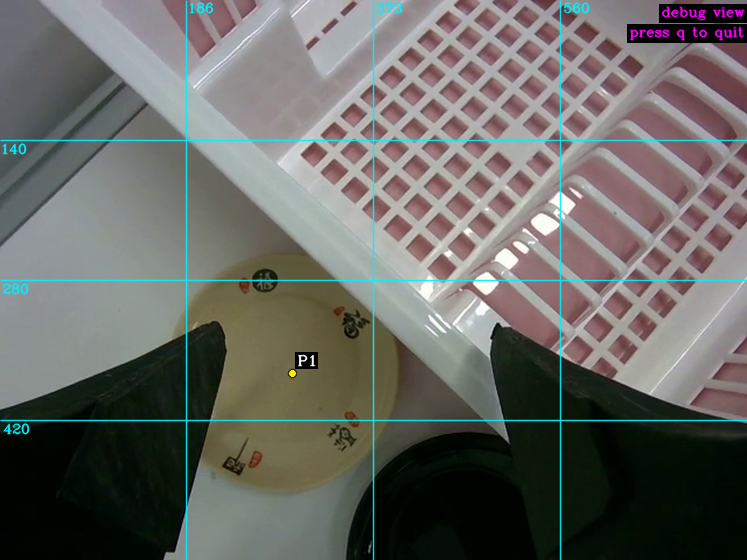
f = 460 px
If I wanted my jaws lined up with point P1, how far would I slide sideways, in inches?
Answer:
2.0 inches left
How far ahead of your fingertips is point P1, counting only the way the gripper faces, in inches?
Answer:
2.7 inches
